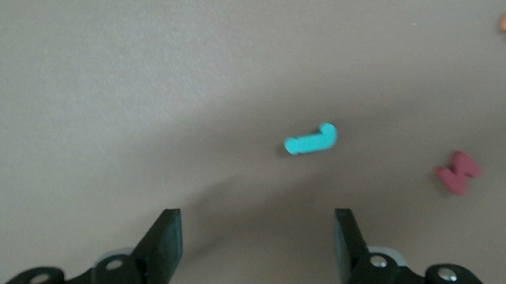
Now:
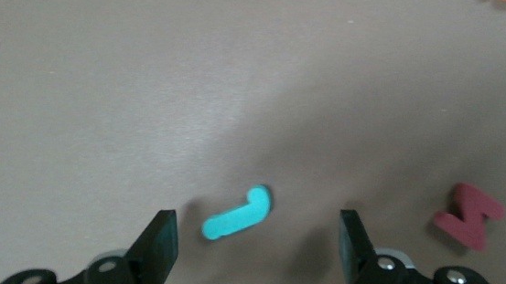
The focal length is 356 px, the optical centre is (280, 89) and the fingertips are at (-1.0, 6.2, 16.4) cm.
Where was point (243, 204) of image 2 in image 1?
[316, 133]
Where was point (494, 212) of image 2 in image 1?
[475, 173]
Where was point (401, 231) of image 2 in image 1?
[412, 174]
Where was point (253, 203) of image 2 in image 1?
[324, 133]
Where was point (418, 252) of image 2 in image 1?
[420, 190]
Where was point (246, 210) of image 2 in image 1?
[319, 137]
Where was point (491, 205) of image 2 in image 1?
[474, 168]
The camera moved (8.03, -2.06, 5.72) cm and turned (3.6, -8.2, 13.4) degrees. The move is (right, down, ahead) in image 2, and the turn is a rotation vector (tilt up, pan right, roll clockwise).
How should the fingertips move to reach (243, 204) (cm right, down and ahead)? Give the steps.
Match in image 1: (316, 133)
Lens distortion: small
Without the rotation = (316, 133) rotated by (-3.6, 8.2, -13.4) degrees = (381, 141)
Disparity in x = 381 − 243 = 138 px
Pixels from centre = 381 − 280 = 101 px
Depth = (focal length × move right − pixels from centre × move ahead) ÷ disparity = (356 × 8.03 − 101 × 5.72) ÷ 138 = (2858.68 − 577.72) ÷ 138 = 2280.96 ÷ 138 = 16.5 cm
Right of the camera = (x − centre x) × depth ÷ focal length = (243 − 280) × 16.5 ÷ 356 = -1.7 cm
Down from the camera = (y − centre y) × depth ÷ focal length = (204 − 89) × 16.5 ÷ 356 = 5.3 cm
From the fingertips = (right, down, depth) − fingertips = (-1.7, 5.3, 16.5) − (-1.0, 6.2, 16.4) = (-0.7, -0.9, 0.1) cm
If I closed now, would that point be between the fingertips? yes
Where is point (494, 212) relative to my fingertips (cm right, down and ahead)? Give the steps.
Match in image 1: (475, 173)
Lens distortion: small
Without the rotation = (475, 173) rotated by (-3.6, 8.2, -13.4) degrees = (570, 147)
Disparity in x = 570 − 494 = 76 px
Pixels from centre = 570 − 280 = 290 px
Depth = (focal length × move right − pixels from centre × move ahead) ÷ disparity = (356 × 8.03 − 290 × 5.72) ÷ 76 = (2858.68 − 1658.8) ÷ 76 = 1199.88 ÷ 76 = 15.8 cm
Right of the camera = (x − centre x) × depth ÷ focal length = (494 − 280) × 15.8 ÷ 356 = 9.5 cm
Down from the camera = (y − centre y) × depth ÷ focal length = (212 − 89) × 15.8 ÷ 356 = 5.5 cm
From the fingertips = (right, down, depth) − fingertips = (9.5, 5.5, 15.8) − (-1.0, 6.2, 16.4) = (10.5, -0.7, -0.6) cm
If I closed now, would that point be between the fingertips? no
